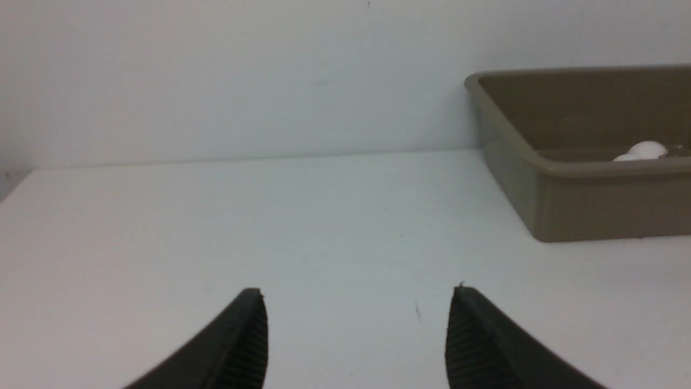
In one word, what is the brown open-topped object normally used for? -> Storage
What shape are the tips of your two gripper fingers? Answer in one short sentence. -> They are blunt, with rounded corners.
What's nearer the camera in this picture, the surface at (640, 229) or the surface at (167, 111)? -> The surface at (640, 229).
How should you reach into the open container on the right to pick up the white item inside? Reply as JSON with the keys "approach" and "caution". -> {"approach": "Move over the open top and lower the gripper down to the white item", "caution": "Keep the fingers clear of the container's rim and walls"}
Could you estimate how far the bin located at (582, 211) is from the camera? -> 40.8 cm.
